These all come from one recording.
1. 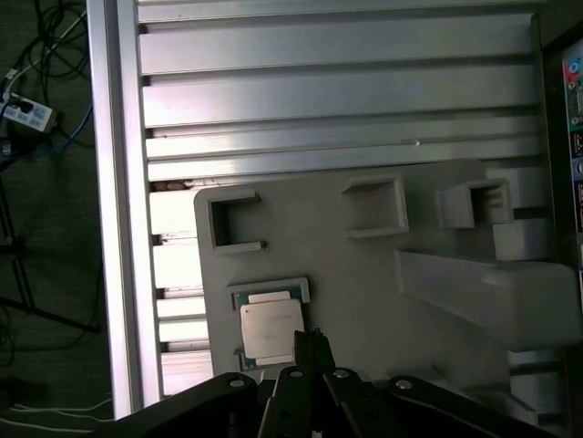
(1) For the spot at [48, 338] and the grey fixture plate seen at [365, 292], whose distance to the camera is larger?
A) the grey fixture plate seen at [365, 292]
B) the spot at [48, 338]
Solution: B)
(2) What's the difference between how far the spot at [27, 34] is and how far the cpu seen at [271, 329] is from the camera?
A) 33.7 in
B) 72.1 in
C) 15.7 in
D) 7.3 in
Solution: A)
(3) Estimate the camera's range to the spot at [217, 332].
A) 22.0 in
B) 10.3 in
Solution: B)
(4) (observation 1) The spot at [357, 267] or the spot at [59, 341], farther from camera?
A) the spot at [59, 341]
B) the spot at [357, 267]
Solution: A)
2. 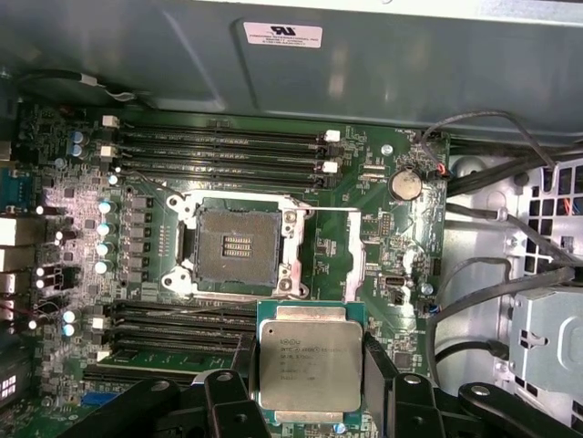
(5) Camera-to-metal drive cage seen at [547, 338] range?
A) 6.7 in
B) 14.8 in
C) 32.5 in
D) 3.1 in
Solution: A)
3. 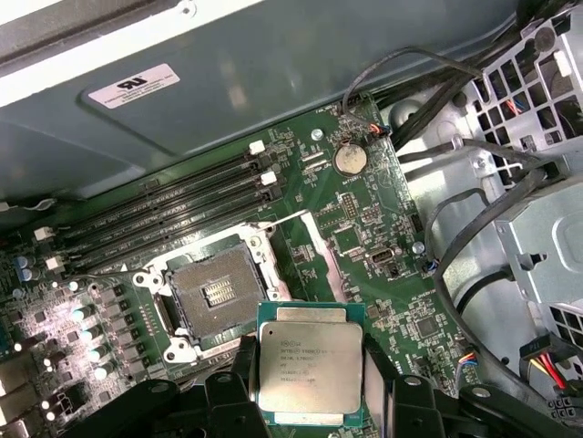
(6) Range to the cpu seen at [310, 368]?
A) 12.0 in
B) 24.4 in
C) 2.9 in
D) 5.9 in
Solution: D)
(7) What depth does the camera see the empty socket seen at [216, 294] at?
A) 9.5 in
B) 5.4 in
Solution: A)
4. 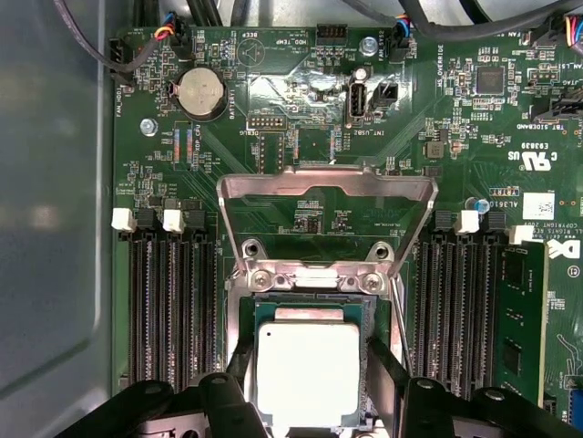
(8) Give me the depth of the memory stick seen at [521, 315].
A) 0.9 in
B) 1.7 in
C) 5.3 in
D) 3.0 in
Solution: C)
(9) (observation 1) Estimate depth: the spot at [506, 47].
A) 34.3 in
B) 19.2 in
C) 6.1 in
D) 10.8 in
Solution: D)
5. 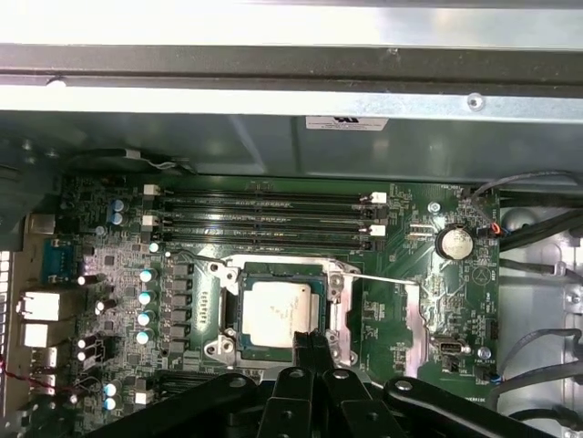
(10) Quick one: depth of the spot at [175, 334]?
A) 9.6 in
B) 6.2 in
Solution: A)
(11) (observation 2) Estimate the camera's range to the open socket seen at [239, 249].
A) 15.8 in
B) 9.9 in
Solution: B)
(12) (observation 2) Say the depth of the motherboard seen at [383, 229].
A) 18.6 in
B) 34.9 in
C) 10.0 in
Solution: C)
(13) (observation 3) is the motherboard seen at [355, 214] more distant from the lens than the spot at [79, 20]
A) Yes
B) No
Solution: A)
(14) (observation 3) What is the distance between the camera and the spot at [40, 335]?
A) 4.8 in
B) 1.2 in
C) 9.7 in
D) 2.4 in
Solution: C)
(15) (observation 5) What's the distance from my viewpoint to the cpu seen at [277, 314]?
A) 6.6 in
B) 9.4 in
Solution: B)
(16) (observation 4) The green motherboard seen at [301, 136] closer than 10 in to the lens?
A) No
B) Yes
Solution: B)
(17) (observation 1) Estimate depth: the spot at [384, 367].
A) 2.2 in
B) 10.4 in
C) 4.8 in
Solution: B)
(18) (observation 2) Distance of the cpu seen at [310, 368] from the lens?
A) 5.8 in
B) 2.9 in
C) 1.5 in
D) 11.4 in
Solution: A)
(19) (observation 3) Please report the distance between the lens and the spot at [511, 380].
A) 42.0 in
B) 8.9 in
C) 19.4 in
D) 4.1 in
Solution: B)
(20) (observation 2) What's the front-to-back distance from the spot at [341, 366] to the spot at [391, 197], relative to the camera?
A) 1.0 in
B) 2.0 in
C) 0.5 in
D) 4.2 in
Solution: D)
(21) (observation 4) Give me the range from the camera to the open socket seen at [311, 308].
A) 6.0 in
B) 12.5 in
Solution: A)
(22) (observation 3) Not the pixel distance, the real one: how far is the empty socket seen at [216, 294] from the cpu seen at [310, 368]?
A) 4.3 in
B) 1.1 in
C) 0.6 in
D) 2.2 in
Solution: A)
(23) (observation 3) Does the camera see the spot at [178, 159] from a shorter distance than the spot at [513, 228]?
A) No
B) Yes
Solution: A)
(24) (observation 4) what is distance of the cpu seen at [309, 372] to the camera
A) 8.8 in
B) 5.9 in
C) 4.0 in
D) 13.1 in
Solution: B)
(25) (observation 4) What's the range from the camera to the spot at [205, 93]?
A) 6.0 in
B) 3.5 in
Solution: A)
